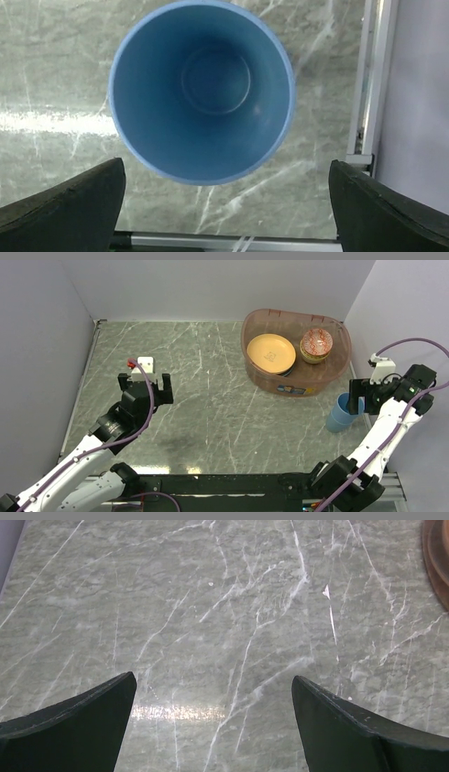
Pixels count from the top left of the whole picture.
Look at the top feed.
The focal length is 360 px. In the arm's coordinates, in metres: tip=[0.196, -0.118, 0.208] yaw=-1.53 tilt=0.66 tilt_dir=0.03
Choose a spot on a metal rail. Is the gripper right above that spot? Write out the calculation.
Metal rail: at (259, 245)
Spot straight below the gripper: (231, 108)
Error right in the image ~ 0.026 m
Error up in the image ~ -0.158 m
Image right, in the arm's axes = (cos(yaw), sin(yaw)) = (cos(-1.53), sin(-1.53)) = (0.041, -0.999)
Image up, in the arm's axes = (-sin(yaw), cos(yaw)) = (0.999, 0.041)
Move = error right * image right + error up * image up = 0.026 * (0.041, -0.999) + (-0.158) * (0.999, 0.041) = (-0.157, -0.032) m
New position = tip + move = (0.196, -0.118) + (-0.157, -0.032) = (0.039, -0.150) m
Distance to move = sqrt((-0.157)**2 + (-0.032)**2) = 0.160 m
Lined up (within 0.02 m)? 0.160 >= 0.02, so no
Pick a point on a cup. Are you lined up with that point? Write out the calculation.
Cup: at (202, 90)
Spot straight below the gripper: (231, 108)
Error right in the image ~ -0.025 m
Error up in the image ~ 0.014 m
Image right, in the arm's axes = (cos(yaw), sin(yaw)) = (cos(-1.53), sin(-1.53)) = (0.041, -0.999)
Image up, in the arm's axes = (-sin(yaw), cos(yaw)) = (0.999, 0.041)
Move = error right * image right + error up * image up = -0.025 * (0.041, -0.999) + 0.014 * (0.999, 0.041) = (0.013, 0.026) m
New position = tip + move = (0.196, -0.118) + (0.013, 0.026) = (0.209, -0.092) m
Distance to move = sqrt(0.013**2 + 0.026**2) = 0.029 m
Lined up (within 0.02 m)? 0.029 >= 0.02, so no
